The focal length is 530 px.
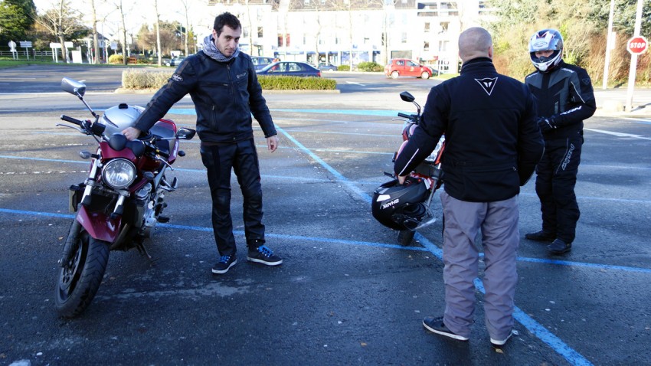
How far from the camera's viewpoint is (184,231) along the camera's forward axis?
5.25 meters

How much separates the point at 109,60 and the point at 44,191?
7230 cm

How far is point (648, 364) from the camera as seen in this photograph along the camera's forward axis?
3.02 meters

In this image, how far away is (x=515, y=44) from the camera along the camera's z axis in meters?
34.4

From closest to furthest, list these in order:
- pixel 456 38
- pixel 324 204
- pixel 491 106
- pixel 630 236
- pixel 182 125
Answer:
1. pixel 491 106
2. pixel 630 236
3. pixel 324 204
4. pixel 182 125
5. pixel 456 38

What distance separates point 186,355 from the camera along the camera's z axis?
10.00 ft

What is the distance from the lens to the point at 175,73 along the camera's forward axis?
13.3ft

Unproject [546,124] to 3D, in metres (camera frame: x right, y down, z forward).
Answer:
(1.96, -0.52, 4.65)

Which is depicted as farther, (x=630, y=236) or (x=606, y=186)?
(x=606, y=186)

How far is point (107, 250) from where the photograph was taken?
3492 millimetres

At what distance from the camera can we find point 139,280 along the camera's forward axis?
4070 millimetres

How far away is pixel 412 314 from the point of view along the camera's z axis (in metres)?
3.61

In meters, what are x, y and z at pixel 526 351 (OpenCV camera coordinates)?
(1.21, 1.01, 3.15)

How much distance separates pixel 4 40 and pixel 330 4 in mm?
43465

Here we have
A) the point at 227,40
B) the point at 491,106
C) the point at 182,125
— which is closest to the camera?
the point at 491,106

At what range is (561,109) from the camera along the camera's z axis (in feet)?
15.5

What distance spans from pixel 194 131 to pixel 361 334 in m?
2.08

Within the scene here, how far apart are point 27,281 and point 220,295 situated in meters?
1.50

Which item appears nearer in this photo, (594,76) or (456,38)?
(594,76)

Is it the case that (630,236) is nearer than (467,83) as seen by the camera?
No

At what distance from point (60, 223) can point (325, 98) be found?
58.0ft

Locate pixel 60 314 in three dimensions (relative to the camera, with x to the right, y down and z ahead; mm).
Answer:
(-1725, 854, 3414)

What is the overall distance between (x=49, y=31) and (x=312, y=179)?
254 feet
